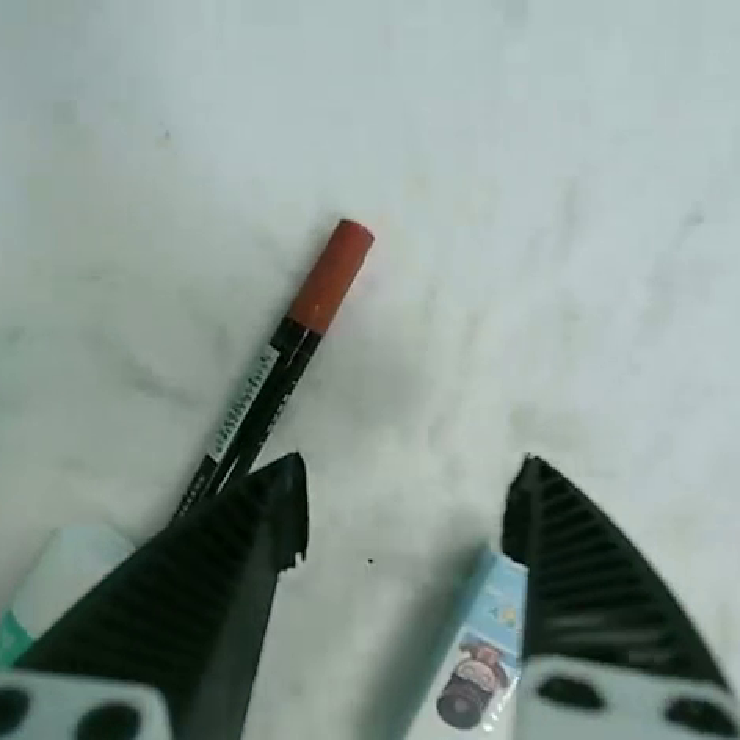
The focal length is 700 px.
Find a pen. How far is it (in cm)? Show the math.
Location: (281, 359)
Endpoints: (252, 364), (294, 387)
Size in the image = √((294 − 252)² + (387 − 364)²) = 48 px
Real size ≈ 1.1 cm
Depth = focal length × real size / size in the image = 700 × 1.1 / 48 = 16.0 cm
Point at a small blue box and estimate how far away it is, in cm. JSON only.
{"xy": [472, 668], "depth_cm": 14.4}
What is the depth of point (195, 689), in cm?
8.2
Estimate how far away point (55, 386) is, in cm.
17.0
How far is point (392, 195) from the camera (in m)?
0.165
